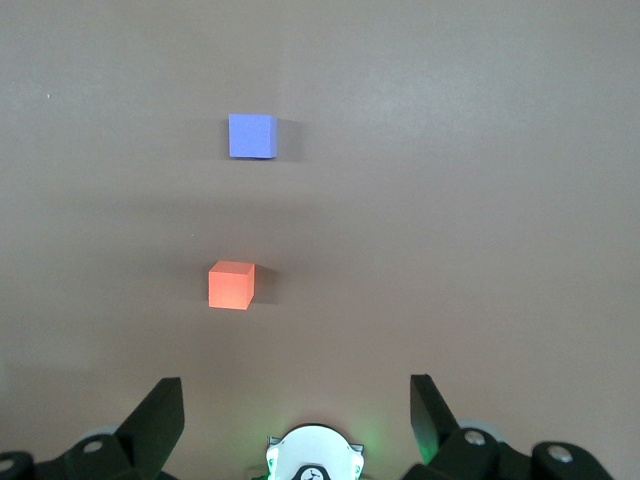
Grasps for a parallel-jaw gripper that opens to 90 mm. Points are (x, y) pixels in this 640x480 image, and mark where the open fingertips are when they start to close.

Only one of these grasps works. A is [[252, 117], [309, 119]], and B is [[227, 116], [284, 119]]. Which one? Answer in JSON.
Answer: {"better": "B", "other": "finger_hits_object"}

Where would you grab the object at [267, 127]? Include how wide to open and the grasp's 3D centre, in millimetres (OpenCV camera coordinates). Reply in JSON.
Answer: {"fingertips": [[227, 135], [282, 137]], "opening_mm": 83, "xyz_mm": [-102, -159, 585]}

